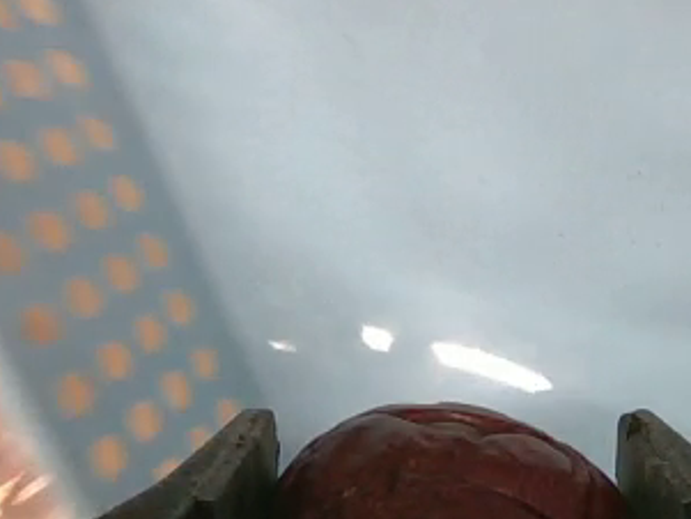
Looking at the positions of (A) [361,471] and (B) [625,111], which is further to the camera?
(B) [625,111]

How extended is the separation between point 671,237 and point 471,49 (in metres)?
0.07

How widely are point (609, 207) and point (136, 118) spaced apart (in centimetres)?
11.7

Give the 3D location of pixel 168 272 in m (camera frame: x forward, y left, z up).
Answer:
(0.227, 0.042, -0.003)

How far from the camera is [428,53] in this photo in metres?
0.22

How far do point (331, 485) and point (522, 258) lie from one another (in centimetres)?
12.4

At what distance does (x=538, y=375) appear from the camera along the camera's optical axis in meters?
0.23

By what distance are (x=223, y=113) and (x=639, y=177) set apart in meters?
0.10

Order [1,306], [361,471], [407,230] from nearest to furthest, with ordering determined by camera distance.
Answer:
1. [361,471]
2. [1,306]
3. [407,230]

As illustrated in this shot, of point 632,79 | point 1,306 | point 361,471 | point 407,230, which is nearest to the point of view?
point 361,471

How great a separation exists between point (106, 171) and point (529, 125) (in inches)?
3.87

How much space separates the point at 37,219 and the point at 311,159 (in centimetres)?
7.1

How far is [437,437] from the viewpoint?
0.12 metres

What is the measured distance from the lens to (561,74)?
8.34 inches

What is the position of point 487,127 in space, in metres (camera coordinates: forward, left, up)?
(0.219, -0.035, 0.032)

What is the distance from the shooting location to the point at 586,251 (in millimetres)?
222

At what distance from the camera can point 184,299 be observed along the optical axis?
0.757ft

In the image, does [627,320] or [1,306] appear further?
[627,320]

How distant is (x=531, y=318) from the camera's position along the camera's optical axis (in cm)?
23.0

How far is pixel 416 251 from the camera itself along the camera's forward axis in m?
0.23

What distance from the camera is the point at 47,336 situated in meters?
0.18

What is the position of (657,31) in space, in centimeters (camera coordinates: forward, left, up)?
(20.5, -7.2, 5.3)

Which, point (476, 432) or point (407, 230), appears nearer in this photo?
point (476, 432)
